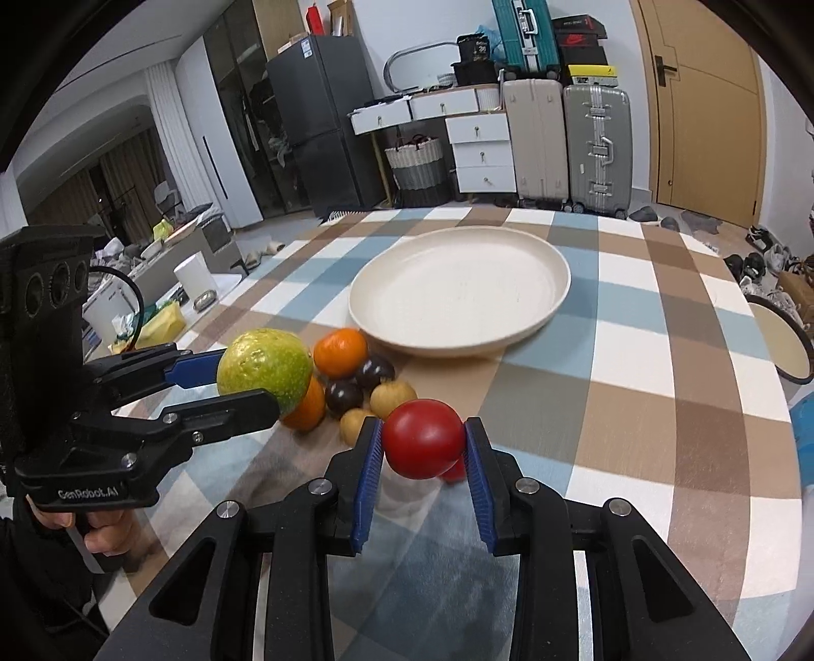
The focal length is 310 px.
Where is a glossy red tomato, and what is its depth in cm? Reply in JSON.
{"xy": [424, 438], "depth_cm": 10.6}
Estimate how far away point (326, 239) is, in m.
0.488
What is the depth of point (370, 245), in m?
0.418
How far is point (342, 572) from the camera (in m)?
0.130
